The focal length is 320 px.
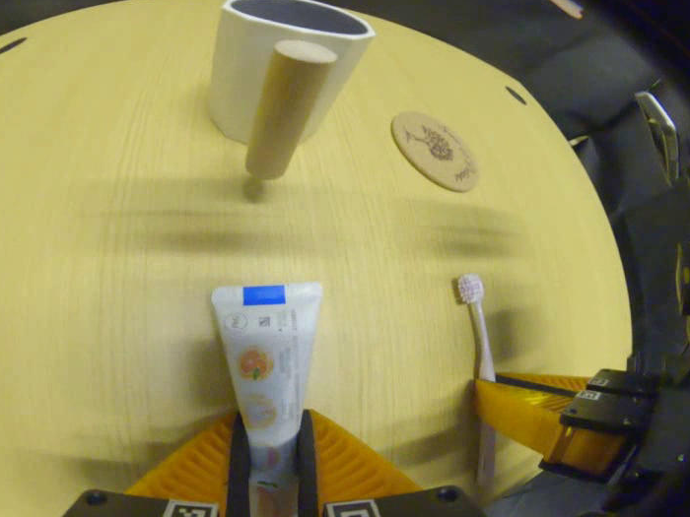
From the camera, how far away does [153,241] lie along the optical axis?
13.8 centimetres

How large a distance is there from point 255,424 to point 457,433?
0.149 meters

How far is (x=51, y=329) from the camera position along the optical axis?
0.100 metres

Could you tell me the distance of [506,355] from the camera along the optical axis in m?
0.218

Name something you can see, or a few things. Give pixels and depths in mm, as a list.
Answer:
- white toothpaste tube [264, 349]: 130 mm
- toothbrush [479, 349]: 204 mm
- coaster [434, 151]: 255 mm
- white cup [241, 78]: 137 mm

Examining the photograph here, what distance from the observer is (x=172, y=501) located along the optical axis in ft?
0.170

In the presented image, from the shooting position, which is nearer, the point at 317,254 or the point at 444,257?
the point at 317,254

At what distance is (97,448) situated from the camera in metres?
0.090

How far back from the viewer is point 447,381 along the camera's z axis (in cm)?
18.6

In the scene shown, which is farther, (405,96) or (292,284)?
(405,96)

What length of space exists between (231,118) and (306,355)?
15.8cm

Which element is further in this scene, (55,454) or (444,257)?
(444,257)

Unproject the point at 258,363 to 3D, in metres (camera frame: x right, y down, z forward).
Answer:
(-0.036, 0.051, 0.125)

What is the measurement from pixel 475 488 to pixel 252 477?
0.197m

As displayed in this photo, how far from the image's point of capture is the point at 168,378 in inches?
4.73

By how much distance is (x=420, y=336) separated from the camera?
186 millimetres

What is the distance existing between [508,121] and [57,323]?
537mm

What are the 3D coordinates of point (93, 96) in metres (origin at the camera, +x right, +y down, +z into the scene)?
(-0.172, -0.149, 0.149)
